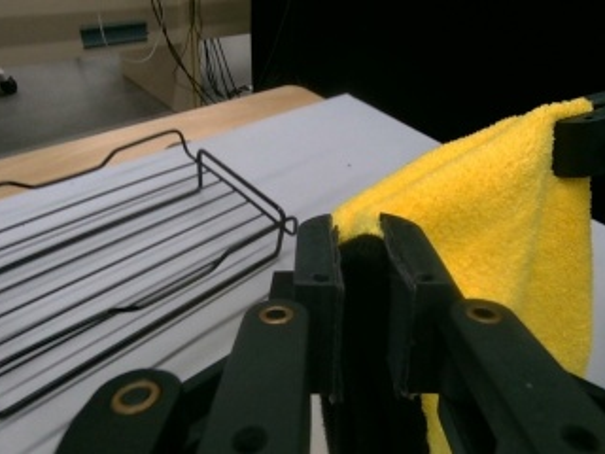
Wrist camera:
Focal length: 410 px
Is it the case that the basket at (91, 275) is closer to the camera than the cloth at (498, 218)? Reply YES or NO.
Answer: NO
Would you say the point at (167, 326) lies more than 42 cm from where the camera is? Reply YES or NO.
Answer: NO
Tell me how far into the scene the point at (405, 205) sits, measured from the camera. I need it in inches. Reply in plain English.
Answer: In camera coordinates, the point at (405, 205) has a depth of 4.4 in.
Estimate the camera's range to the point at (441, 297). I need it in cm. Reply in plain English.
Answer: The camera sees the point at (441, 297) at a depth of 7.3 cm.
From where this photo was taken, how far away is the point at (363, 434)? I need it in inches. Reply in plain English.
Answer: The camera sees the point at (363, 434) at a depth of 3.4 in.
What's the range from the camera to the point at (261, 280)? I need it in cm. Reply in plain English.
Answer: Seen from the camera, the point at (261, 280) lies at a depth of 30.9 cm.
